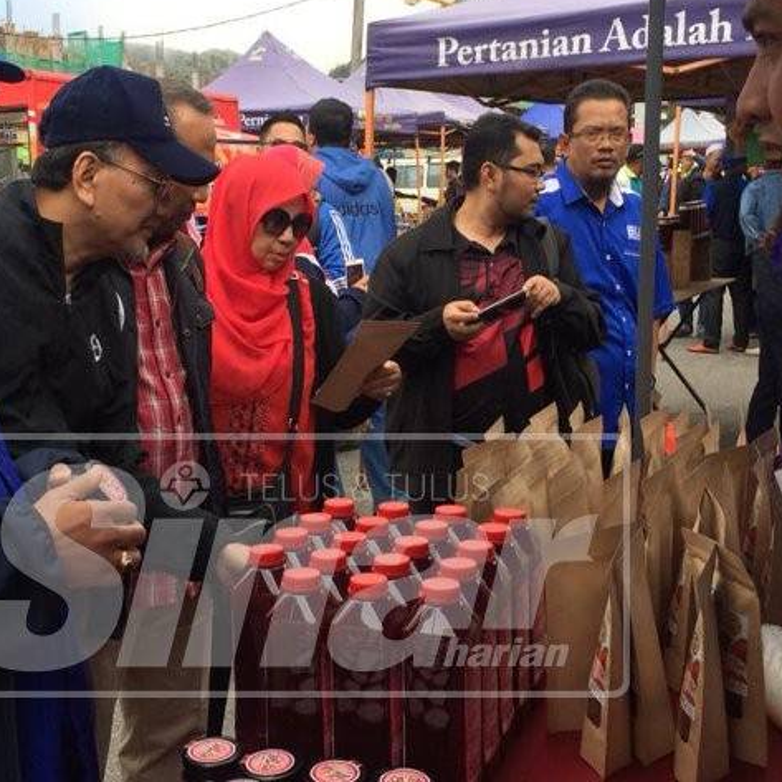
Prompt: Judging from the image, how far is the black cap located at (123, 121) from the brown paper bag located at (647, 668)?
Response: roughly 91.9 centimetres

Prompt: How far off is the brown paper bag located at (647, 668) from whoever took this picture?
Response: roughly 113.8 centimetres

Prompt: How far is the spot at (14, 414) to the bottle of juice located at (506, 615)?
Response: roughly 65.1 centimetres

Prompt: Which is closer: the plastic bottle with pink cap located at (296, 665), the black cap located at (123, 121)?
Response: the plastic bottle with pink cap

